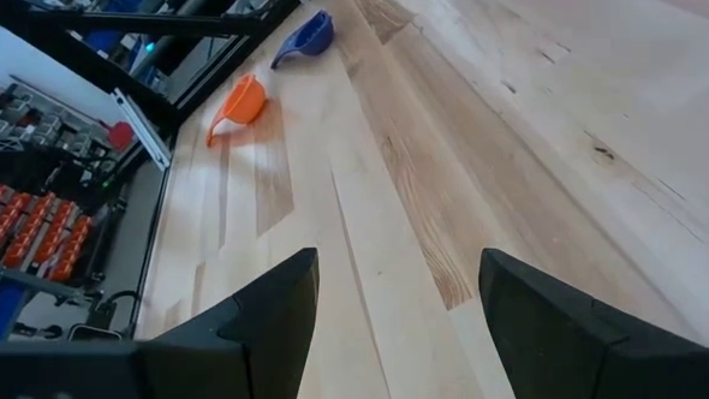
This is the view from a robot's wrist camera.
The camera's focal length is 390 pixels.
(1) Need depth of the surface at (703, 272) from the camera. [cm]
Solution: 14 cm
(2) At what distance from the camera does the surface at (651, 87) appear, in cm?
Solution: 18 cm
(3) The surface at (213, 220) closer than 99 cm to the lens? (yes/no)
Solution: Yes
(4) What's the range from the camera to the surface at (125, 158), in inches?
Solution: 29 in
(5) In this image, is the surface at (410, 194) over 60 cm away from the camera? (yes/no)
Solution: No
